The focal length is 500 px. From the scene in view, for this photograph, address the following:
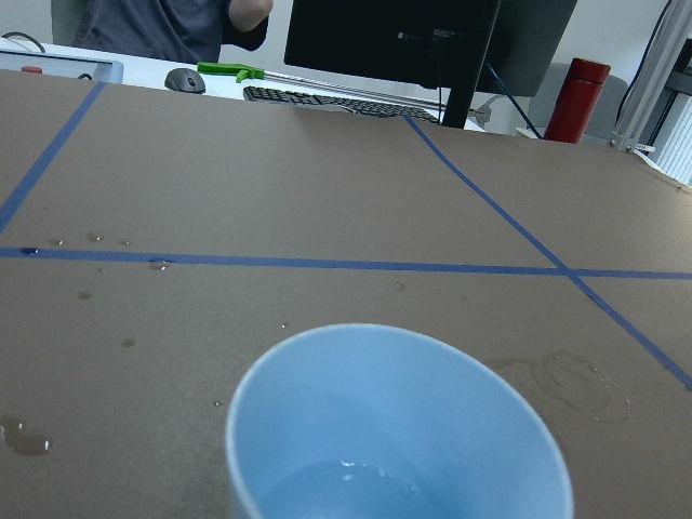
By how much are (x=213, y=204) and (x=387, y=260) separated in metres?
0.14

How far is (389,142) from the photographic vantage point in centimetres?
61.8

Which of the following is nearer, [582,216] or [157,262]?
[157,262]

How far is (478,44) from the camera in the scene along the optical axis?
749 mm

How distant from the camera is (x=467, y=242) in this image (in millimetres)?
410

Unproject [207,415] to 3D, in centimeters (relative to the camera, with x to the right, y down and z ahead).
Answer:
(-5.9, 6.7, 21.1)

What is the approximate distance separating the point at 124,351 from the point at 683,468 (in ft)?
0.89

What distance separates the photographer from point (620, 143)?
0.80 metres

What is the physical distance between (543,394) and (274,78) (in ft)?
3.74

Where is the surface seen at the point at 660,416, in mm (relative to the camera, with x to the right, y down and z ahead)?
(168, 85, 266)

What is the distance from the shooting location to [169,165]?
42.9 cm

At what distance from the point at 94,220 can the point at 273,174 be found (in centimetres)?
16.9

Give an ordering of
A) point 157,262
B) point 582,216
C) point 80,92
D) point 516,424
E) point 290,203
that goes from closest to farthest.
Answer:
point 516,424 < point 157,262 < point 290,203 < point 582,216 < point 80,92

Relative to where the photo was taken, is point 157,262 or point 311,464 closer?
point 311,464

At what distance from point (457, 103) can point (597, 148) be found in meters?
0.24

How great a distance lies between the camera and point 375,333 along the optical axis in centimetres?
18.5

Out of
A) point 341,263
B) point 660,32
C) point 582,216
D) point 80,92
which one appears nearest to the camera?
point 341,263

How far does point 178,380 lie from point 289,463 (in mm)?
71

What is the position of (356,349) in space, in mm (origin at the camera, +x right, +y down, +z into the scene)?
(4, 34, 185)

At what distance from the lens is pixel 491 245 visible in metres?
0.41

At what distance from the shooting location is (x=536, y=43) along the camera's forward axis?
2.978 feet

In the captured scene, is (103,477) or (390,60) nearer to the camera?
(103,477)

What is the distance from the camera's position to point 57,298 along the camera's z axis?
0.26 metres
